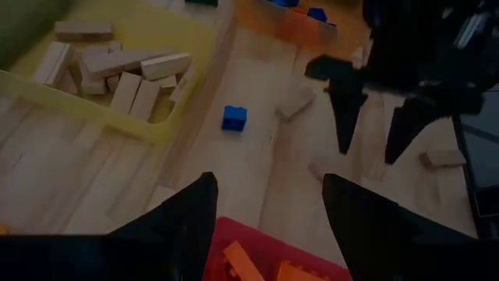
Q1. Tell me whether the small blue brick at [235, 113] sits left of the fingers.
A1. yep

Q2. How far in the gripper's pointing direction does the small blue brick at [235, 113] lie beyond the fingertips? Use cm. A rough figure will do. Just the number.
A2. 25

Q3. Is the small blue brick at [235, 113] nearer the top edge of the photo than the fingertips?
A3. yep

